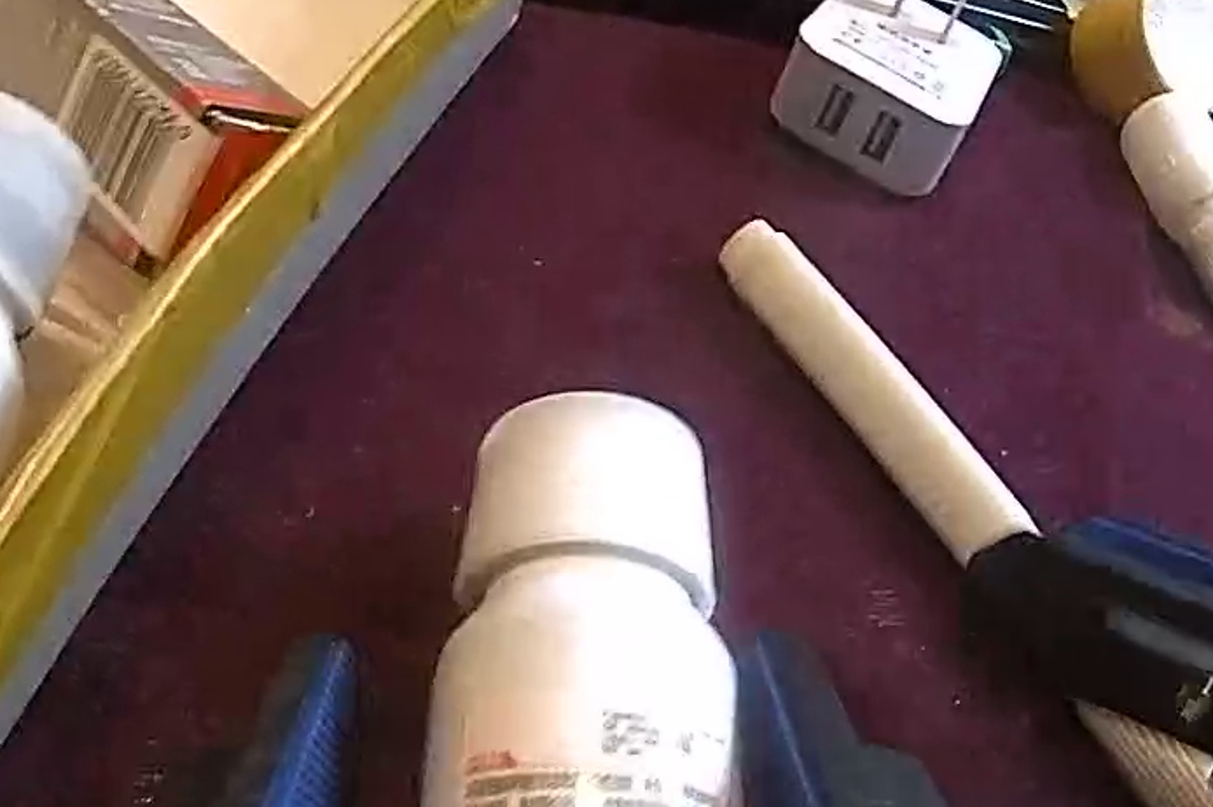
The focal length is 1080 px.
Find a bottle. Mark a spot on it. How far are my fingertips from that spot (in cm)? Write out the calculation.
Where the fingertips would meet: at (536, 665), depth ≈ 13.1 cm
Bottle: at (579, 778), depth ≈ 8.9 cm
Ahead = object depth - fingertip depth = 8.9 - 13.1 = -4.2 cm
Right of the fingertips ≈ 0.4 cm
Down from the fingertips ≈ 0.0 cm
Total distance = √(ahead² + right² + down²) = √((-4.2)² + 0.4² + 0.0²) = 4.2 cm
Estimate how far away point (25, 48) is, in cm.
15.0
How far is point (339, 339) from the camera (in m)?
0.16
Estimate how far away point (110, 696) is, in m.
0.12
